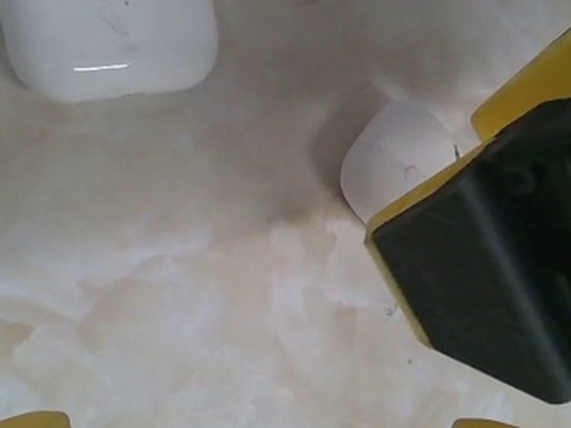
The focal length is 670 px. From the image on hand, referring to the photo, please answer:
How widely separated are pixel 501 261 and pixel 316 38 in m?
0.123

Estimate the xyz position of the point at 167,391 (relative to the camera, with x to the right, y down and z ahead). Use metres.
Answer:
(-0.034, 0.051, 0.192)

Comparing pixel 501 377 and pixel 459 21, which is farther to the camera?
pixel 459 21

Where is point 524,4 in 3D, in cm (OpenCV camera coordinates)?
(10.5, -9.2, 29.7)

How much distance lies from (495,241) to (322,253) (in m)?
0.095

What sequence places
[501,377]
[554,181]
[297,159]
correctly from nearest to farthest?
[554,181], [501,377], [297,159]

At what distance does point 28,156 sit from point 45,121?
11mm

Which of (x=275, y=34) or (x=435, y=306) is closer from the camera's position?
(x=435, y=306)

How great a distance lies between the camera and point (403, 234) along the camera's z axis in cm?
15.4

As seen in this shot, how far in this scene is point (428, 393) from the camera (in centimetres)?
24.5

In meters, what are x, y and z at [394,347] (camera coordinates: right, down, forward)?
(0.038, 0.047, 0.238)

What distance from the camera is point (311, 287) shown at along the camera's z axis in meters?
0.222

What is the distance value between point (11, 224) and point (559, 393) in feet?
0.457

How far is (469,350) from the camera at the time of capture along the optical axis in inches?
6.39

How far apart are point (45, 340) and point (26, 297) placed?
1.2 centimetres

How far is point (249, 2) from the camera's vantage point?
22.0cm

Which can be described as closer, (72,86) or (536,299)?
(536,299)

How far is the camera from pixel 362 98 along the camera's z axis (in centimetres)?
24.2

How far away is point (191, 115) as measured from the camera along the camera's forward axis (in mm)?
205

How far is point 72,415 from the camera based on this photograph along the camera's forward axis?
17.8 centimetres

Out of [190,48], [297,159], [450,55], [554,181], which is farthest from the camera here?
[450,55]

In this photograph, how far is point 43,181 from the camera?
0.588 feet

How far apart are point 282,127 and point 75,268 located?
82mm
